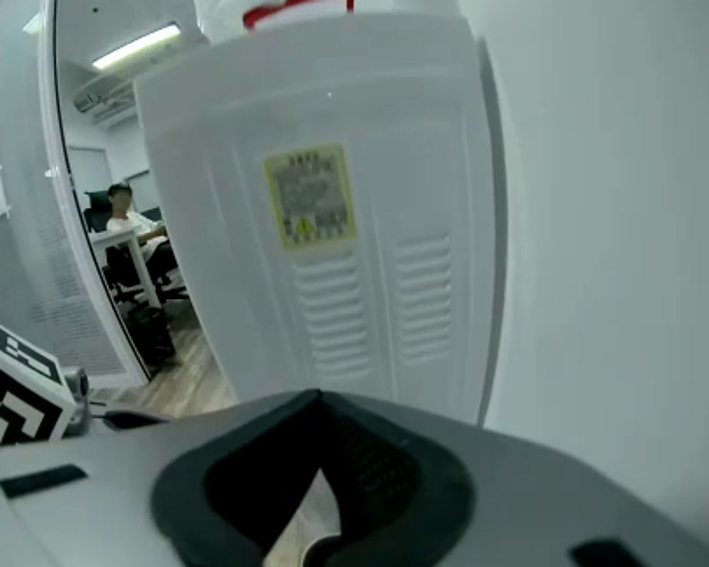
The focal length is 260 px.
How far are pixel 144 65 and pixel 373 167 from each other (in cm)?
487.2

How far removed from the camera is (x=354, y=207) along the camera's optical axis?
17.8cm

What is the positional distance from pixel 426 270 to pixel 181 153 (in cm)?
19.8

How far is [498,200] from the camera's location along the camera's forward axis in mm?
194

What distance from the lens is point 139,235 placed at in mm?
1487

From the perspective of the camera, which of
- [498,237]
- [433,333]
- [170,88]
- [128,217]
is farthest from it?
[128,217]

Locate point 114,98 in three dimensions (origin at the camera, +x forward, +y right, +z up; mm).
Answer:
(2892, -4111, 3183)

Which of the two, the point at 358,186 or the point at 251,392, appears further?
the point at 251,392

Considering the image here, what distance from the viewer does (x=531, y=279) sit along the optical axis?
0.196 meters

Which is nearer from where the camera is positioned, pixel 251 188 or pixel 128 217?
pixel 251 188

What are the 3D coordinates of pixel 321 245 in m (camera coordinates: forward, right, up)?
(0.185, -0.024, 0.027)

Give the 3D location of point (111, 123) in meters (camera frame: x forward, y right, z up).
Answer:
(3.235, -4.473, 2.945)

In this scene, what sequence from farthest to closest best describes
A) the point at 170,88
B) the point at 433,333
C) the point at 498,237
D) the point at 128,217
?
the point at 128,217 > the point at 433,333 > the point at 498,237 > the point at 170,88

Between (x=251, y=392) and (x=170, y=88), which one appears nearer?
(x=170, y=88)

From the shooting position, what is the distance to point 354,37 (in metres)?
0.133

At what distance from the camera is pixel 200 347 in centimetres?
132.3

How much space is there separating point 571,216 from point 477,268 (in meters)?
0.085

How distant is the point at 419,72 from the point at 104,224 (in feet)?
7.853

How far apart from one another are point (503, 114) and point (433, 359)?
215mm

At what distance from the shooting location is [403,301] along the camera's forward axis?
0.214 meters

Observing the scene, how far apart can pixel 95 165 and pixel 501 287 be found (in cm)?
598.1

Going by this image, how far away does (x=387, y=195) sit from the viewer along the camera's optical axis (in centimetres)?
17.8

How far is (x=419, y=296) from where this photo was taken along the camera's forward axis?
214 mm
